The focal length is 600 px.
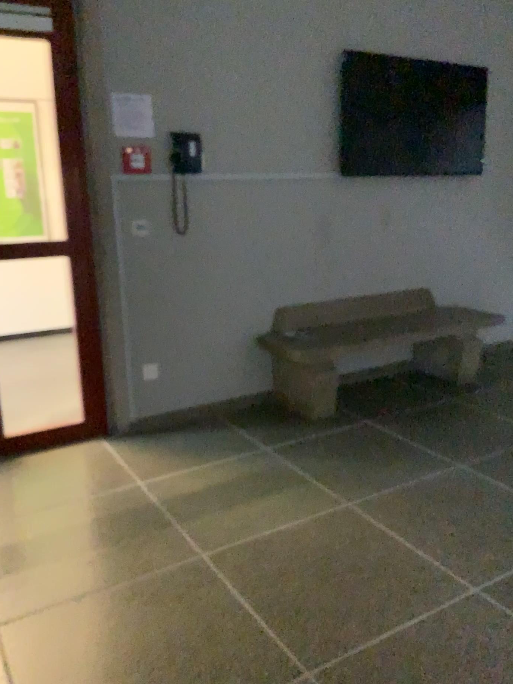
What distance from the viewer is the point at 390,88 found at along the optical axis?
3.83 metres

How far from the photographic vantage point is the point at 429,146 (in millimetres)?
4084

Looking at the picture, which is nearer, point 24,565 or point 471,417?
point 24,565

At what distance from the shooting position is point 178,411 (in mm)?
3595

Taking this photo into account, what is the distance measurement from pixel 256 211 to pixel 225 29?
998mm

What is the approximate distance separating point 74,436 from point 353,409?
165cm

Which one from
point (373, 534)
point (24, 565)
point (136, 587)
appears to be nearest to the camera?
point (136, 587)

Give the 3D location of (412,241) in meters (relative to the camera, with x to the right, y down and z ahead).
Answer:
(1.11, -0.72, 4.28)

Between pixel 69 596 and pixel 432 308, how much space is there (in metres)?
3.19

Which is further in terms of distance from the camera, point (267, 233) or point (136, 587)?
point (267, 233)

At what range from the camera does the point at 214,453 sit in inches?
124

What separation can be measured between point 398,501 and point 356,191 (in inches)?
84.5

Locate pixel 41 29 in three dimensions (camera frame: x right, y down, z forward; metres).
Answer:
(-1.02, -1.49, 2.84)

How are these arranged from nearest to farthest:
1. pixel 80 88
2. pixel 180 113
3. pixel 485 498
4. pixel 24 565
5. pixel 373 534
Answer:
1. pixel 24 565
2. pixel 373 534
3. pixel 485 498
4. pixel 80 88
5. pixel 180 113

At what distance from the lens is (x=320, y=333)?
12.0 ft

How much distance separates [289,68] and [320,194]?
76 centimetres

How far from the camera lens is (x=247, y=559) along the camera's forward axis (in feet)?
7.31

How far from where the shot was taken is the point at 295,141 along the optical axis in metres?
3.64

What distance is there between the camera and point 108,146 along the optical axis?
3.10 meters

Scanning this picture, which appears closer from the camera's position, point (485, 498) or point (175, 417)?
point (485, 498)

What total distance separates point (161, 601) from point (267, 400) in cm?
194

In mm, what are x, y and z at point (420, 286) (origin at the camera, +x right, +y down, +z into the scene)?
(1206, -408, 4405)

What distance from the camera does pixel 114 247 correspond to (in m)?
3.22
